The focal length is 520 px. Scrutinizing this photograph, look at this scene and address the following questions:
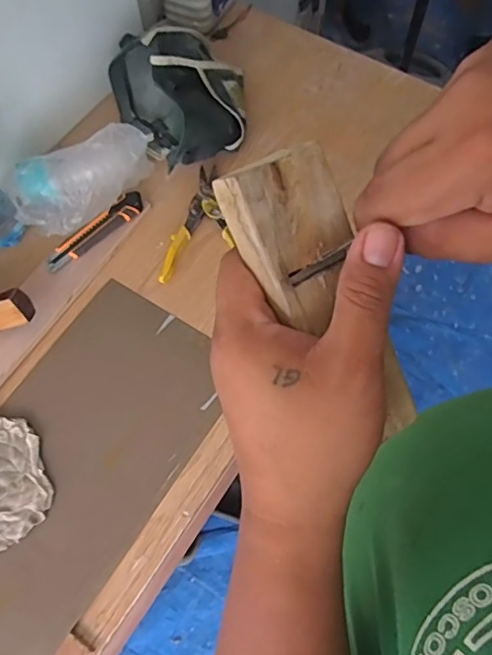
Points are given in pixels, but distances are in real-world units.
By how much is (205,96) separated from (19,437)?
64.0 cm

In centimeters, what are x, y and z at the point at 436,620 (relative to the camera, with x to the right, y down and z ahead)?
(7.5, 11.6, 20.6)

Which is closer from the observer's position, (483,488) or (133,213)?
(483,488)

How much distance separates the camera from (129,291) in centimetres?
87.3

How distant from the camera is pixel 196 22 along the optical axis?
108.4 centimetres

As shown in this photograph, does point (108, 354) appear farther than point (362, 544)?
Yes

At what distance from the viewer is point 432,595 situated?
0.719ft

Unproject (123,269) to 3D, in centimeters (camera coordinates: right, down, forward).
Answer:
(-20.5, -9.7, 88.1)

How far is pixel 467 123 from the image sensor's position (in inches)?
7.12

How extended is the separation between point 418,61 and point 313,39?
1084mm

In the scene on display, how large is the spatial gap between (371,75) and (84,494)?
36.66 inches

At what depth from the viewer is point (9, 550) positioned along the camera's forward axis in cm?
69.5

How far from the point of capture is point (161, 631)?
1.219 meters

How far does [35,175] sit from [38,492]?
486 millimetres

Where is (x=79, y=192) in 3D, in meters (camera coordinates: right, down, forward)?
(-0.257, -0.208, 0.815)

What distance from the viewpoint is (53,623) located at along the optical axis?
0.661 metres

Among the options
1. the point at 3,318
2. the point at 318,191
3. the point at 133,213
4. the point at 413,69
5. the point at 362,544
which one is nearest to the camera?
the point at 318,191

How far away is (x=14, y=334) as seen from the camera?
82.0 cm

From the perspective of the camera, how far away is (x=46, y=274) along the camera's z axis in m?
0.850

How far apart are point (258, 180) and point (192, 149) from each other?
71.4 cm

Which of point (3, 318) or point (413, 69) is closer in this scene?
point (3, 318)

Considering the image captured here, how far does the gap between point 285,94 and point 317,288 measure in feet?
2.975

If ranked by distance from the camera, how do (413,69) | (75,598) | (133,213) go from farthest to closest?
(413,69) > (133,213) > (75,598)
